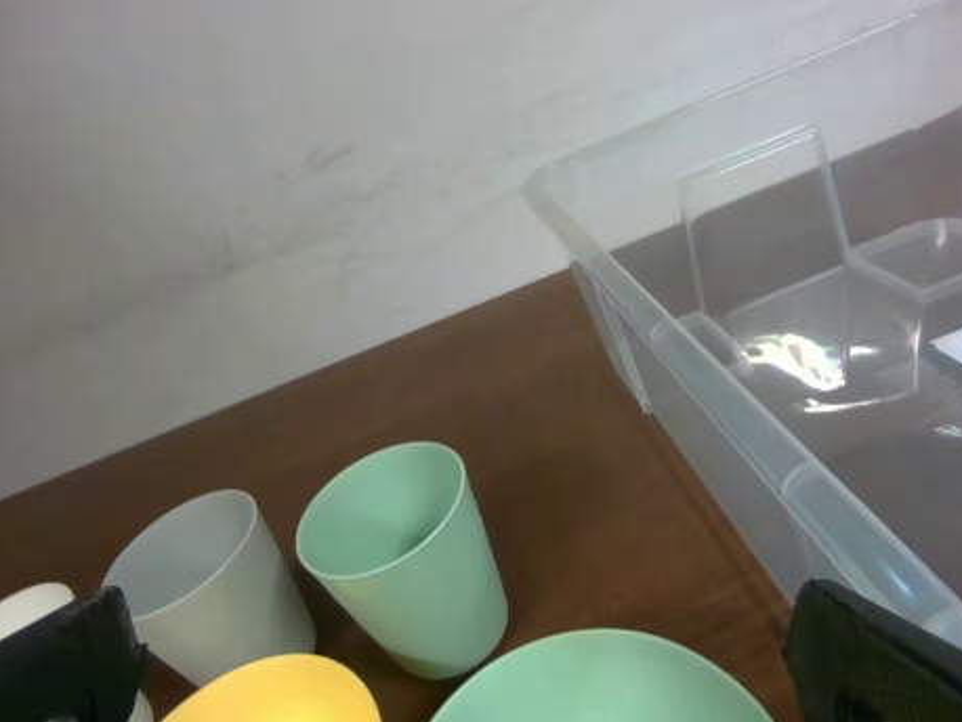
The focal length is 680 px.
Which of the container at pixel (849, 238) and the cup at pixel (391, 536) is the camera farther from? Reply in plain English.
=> For the container at pixel (849, 238) versus the cup at pixel (391, 536), the deeper object is the container.
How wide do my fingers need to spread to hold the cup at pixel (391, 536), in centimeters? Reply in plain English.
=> The cup at pixel (391, 536) has a width of 6.6 centimeters.
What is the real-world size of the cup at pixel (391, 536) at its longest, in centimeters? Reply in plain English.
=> End to end, the cup at pixel (391, 536) spans about 10.2 centimeters.
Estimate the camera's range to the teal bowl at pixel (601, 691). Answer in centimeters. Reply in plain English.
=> The range from the camera to the teal bowl at pixel (601, 691) is 24.2 centimeters.
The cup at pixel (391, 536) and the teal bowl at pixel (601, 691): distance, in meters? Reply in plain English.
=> The distance separating the cup at pixel (391, 536) and the teal bowl at pixel (601, 691) is roughly 0.126 meters.
